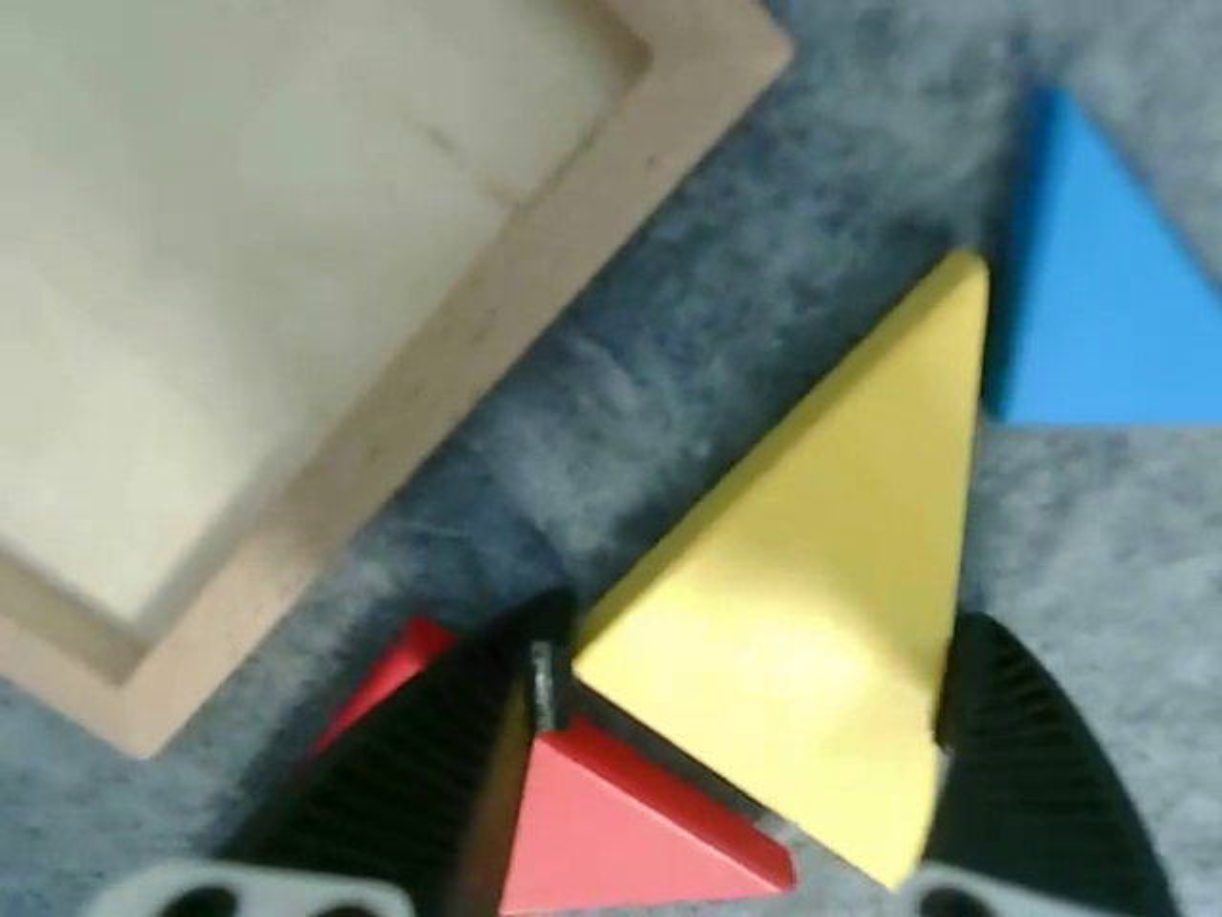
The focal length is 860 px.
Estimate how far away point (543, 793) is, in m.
0.119
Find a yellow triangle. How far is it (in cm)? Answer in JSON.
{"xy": [823, 575], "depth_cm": 10.3}
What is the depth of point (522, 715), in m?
0.105
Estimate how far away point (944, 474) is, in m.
0.098
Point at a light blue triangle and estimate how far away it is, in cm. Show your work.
Position in the image: (1098, 287)
Endpoints: (1102, 136), (1102, 425)
Size in the image = 425 - 136 = 289 px
Actual size ≈ 3.0 cm
Depth = focal length × actual size / size in the image = 860 × 3.0 / 289 = 8.9 cm
